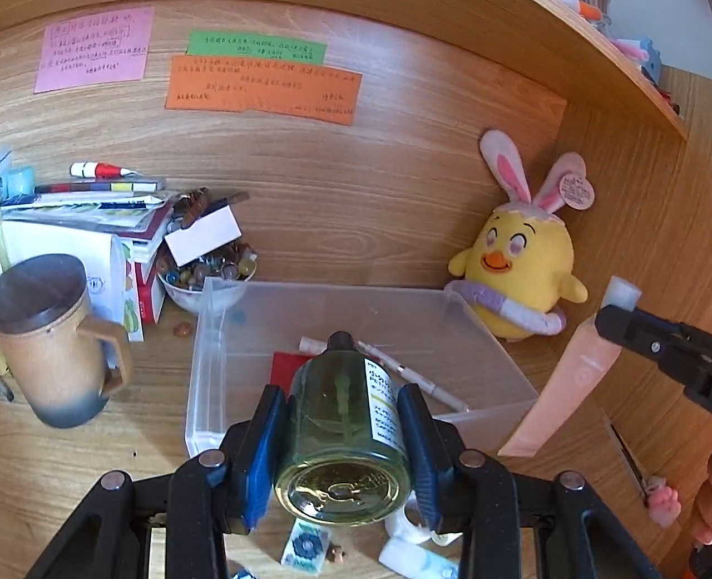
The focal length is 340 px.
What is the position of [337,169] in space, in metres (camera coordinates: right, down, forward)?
(-0.021, -0.143, 0.389)

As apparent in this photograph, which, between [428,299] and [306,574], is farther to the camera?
[428,299]

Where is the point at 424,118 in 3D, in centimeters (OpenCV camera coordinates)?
(8.6, -21.1, 37.9)

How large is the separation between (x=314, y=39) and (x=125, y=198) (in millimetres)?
250

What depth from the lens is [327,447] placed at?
0.270ft

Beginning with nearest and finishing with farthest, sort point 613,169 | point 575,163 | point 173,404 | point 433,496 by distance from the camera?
point 433,496 < point 173,404 < point 613,169 < point 575,163

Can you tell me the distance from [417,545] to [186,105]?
447 millimetres

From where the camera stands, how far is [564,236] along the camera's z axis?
37.0cm

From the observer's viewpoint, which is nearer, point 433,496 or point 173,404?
point 433,496

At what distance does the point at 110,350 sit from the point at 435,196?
1.387ft

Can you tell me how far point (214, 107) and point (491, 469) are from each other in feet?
1.258

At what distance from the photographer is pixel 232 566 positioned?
15.0 cm

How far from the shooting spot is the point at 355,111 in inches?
13.98

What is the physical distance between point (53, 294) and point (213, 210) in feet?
0.581

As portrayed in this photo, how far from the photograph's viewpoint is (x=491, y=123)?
40.0 centimetres

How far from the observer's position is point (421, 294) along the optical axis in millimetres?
348

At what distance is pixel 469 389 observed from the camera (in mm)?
330

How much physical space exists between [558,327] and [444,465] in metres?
0.365

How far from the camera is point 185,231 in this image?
0.977 feet

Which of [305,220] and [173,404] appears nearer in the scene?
[173,404]

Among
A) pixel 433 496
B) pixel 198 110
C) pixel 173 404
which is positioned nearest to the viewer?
pixel 433 496

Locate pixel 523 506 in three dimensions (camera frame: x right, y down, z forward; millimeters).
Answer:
(41, 51, 62)

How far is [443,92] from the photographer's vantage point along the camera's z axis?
1.194 feet
